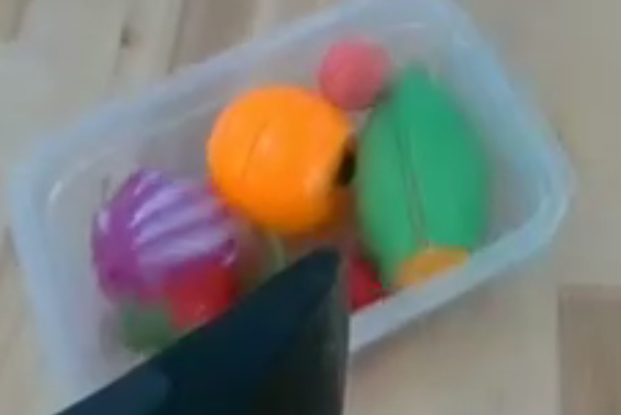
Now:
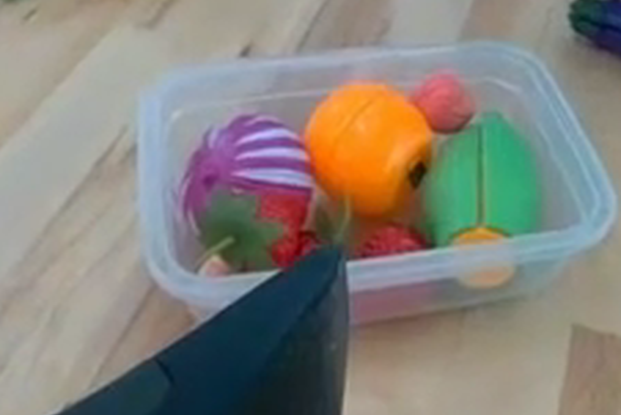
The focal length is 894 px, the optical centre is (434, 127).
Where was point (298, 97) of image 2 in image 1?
[189, 119]
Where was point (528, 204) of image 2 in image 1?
[473, 202]
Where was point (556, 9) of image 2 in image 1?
out of view
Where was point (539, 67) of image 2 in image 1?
[451, 4]
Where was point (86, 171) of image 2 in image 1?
out of view
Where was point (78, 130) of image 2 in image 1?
out of view
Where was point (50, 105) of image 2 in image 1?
out of view
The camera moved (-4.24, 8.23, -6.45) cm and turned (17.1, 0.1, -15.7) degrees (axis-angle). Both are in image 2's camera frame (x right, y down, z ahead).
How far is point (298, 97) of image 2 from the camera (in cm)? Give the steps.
Match in image 1: (189, 119)
Lens distortion: small
With the camera's turn undone = (189, 119) rotated by (-17.1, -0.1, 15.7) degrees = (154, 320)
Disparity in y = 320 − 97 = 223 px
Pixels from centre = 320 − 127 = 193 px
Depth = (focal length × move down − pixels from centre × move ahead) ÷ disparity = (894 × 8.23 − 193 × (-6.45)) ÷ 223 = (7357.62 − (-1244.85)) ÷ 223 = 8602.47 ÷ 223 = 38.6 cm
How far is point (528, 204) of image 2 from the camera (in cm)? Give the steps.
Match in image 1: (473, 202)
Lens distortion: small
With the camera's turn undone = (473, 202) rotated by (-17.1, -0.1, 15.7) degrees = (412, 491)
Disparity in y = 491 − 204 = 287 px
Pixels from centre = 491 − 127 = 364 px
Depth = (focal length × move down − pixels from centre × move ahead) ÷ disparity = (894 × 8.23 − 364 × (-6.45)) ÷ 287 = (7357.62 − (-2347.8)) ÷ 287 = 9705.42 ÷ 287 = 33.8 cm
